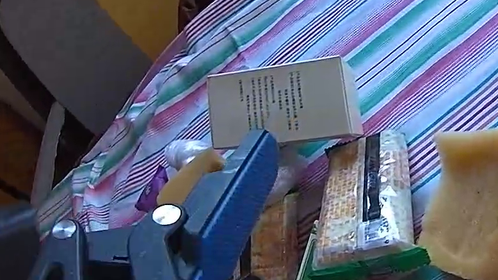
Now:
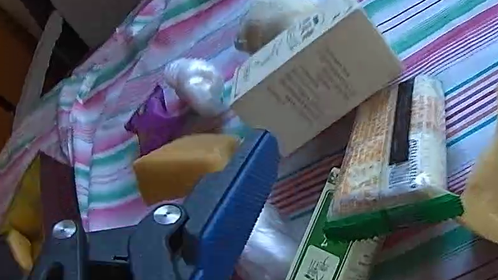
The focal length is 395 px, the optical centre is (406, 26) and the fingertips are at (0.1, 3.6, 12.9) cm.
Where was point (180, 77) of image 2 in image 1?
[179, 157]
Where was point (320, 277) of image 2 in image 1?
out of view
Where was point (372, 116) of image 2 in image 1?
[343, 171]
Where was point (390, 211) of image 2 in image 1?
[367, 262]
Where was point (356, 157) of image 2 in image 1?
[332, 211]
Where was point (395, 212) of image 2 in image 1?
[371, 263]
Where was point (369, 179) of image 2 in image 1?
[347, 233]
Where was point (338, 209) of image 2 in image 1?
[322, 260]
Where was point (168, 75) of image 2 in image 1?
[168, 156]
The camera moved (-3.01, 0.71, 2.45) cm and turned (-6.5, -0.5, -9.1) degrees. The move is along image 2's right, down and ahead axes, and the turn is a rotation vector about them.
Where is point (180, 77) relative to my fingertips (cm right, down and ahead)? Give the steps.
Match in image 1: (179, 157)
Lens distortion: too large to triangulate
Depth ≈ 28.0 cm
Right of the camera ≈ -18.2 cm
Down from the camera ≈ 4.1 cm
Offset = (right, down, depth) − fingertips = (-18.2, 4.1, 28.0) − (0.1, 3.6, 12.9) = (-18.3, 0.5, 15.1) cm
Between the fingers? no
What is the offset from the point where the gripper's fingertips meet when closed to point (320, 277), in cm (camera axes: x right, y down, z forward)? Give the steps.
Match in image 1: out of view, so can't triangulate
Depth ≈ 15.8 cm
Right of the camera ≈ -4.1 cm
Down from the camera ≈ 12.0 cm
Offset = (right, down, depth) − fingertips = (-4.1, 12.0, 15.8) − (0.1, 3.6, 12.9) = (-4.2, 8.4, 2.9) cm
Between the fingers? no
